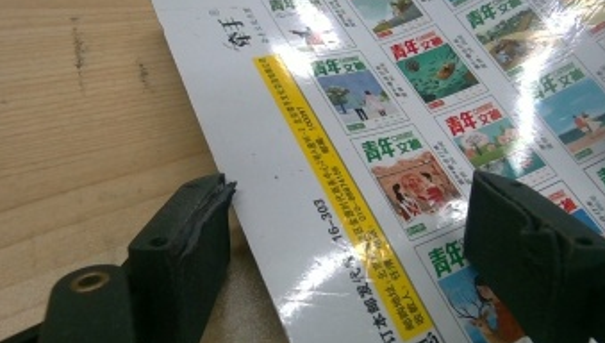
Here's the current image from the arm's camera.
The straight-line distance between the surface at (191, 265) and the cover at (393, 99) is 84 millimeters.
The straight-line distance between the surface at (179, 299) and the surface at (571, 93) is 148 millimeters.
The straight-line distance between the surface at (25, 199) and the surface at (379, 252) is 104 millimeters.
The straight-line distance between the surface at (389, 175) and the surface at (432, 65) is 58 millimeters.
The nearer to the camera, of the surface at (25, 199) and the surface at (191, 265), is the surface at (191, 265).
